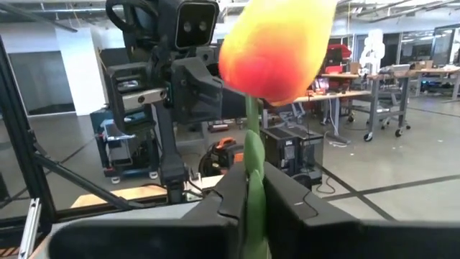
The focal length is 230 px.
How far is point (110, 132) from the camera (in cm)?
248.3
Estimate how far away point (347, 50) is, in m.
4.206
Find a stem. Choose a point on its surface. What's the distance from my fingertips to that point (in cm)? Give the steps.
Where the fingertips would meet: at (253, 170), depth ≈ 10.9 cm
Stem: at (249, 101), depth ≈ 9.3 cm
Forward = object depth − fingertip depth = 9.3 − 10.9 = -1.6 cm
Right of the fingertips ≈ -0.3 cm
Down from the fingertips ≈ -3.0 cm
Straight-line distance = √(forward² + right² + down²) = √((-1.6)² + (-0.3)² + (-3.0)²) = 3.4 cm
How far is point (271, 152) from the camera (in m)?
2.440
